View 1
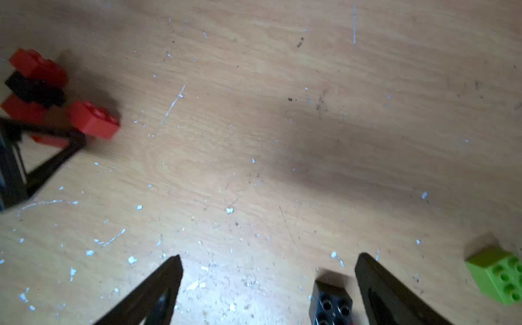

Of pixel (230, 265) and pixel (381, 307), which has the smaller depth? pixel (381, 307)
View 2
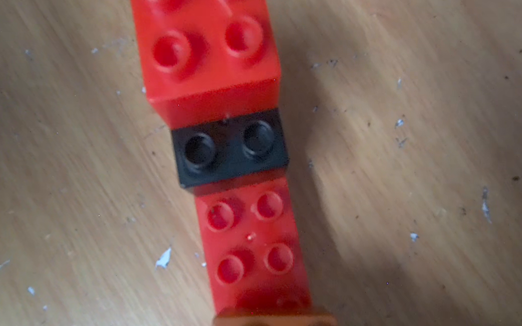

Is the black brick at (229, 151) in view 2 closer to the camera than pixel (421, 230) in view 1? yes
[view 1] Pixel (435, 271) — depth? approximately 0.183 m
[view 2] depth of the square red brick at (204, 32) approximately 0.081 m
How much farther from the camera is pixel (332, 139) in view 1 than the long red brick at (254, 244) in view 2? 0.112 m
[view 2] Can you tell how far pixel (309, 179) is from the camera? approximately 0.134 m
